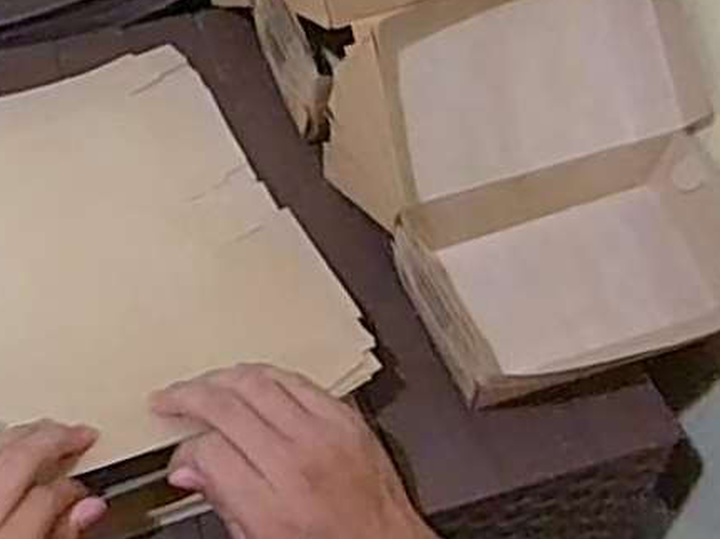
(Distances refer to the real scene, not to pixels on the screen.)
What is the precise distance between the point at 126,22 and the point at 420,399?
40.7 cm

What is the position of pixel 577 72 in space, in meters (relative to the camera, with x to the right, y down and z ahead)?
(0.127, -0.117, 0.640)

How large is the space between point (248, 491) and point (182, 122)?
11.97 inches

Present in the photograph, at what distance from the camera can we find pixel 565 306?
2.161ft

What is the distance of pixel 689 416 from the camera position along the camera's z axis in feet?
2.439

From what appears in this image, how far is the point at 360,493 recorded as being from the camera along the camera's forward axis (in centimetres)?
53.3

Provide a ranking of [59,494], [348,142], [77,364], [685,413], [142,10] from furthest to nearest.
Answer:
[142,10] → [685,413] → [348,142] → [77,364] → [59,494]

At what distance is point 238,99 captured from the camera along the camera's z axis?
764mm

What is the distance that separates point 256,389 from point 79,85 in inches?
12.36

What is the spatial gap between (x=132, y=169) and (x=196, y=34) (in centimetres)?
17.7

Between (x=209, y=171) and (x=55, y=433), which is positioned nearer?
(x=55, y=433)

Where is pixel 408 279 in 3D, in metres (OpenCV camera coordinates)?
(0.028, 0.006, 0.640)

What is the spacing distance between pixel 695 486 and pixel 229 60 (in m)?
0.444

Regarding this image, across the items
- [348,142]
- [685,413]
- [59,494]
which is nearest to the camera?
[59,494]

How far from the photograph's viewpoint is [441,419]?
0.634 metres

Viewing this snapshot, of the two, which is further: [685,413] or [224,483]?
[685,413]

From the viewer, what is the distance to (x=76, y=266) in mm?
646

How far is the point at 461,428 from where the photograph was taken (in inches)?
24.96

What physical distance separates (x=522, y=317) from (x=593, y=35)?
0.171m

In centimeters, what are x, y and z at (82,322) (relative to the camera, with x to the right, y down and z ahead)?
(-16.3, 3.2, 61.4)

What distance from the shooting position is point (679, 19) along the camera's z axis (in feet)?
2.099

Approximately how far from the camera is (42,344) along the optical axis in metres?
0.602

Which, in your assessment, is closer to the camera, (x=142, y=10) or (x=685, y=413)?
(x=685, y=413)
